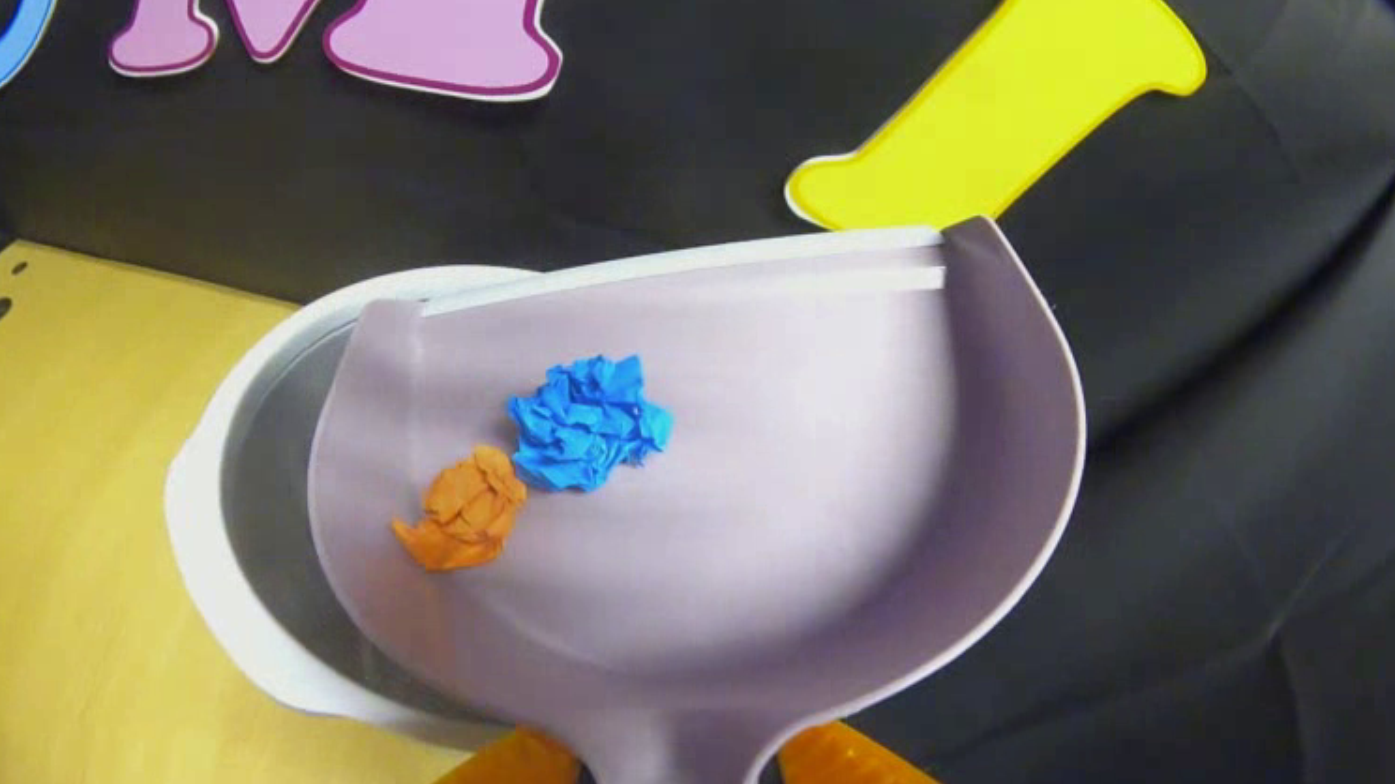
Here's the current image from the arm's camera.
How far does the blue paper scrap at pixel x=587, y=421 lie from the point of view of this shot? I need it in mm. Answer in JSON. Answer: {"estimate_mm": 169}
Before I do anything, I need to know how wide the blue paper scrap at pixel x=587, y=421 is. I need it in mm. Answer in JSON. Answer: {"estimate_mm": 45}
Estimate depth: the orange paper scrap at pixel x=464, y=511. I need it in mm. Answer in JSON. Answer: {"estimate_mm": 169}
